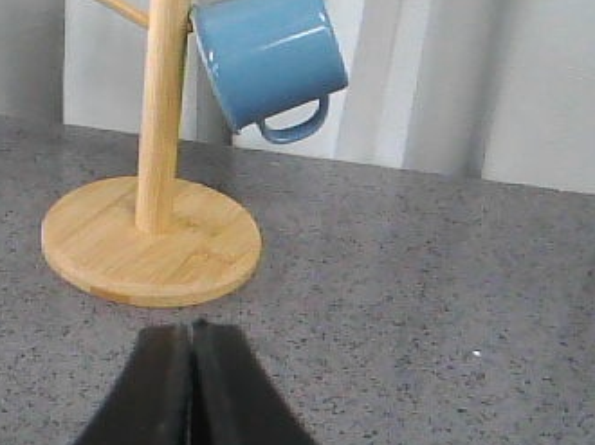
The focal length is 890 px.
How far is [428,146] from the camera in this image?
0.673 meters

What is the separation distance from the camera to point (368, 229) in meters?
0.584

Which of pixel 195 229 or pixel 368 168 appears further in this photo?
pixel 368 168

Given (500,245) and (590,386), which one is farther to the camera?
(500,245)

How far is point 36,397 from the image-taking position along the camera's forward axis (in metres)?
0.406

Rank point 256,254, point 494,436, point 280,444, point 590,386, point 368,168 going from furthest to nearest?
1. point 368,168
2. point 256,254
3. point 590,386
4. point 494,436
5. point 280,444

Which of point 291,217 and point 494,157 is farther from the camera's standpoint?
point 494,157

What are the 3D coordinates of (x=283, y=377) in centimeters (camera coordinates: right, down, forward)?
(-0.7, 7.6, 44.7)

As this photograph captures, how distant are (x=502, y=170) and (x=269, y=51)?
27.7cm

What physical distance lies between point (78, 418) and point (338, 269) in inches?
7.69

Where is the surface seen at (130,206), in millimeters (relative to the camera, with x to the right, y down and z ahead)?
(-103, -10, 544)

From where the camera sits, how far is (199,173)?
2.032ft

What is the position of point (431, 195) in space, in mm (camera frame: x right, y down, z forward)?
(93, -19, 639)

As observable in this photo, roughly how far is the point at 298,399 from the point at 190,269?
10.4 cm

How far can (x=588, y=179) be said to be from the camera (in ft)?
2.183

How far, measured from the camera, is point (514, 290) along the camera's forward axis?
1.794 feet

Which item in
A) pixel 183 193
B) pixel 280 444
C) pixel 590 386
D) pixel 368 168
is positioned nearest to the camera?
pixel 280 444

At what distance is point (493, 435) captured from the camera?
43.5 cm

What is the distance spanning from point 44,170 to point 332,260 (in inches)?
8.19

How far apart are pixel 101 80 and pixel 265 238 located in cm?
19.7

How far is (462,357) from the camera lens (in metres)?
0.482

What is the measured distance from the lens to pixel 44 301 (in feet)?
1.533

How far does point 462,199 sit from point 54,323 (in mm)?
311
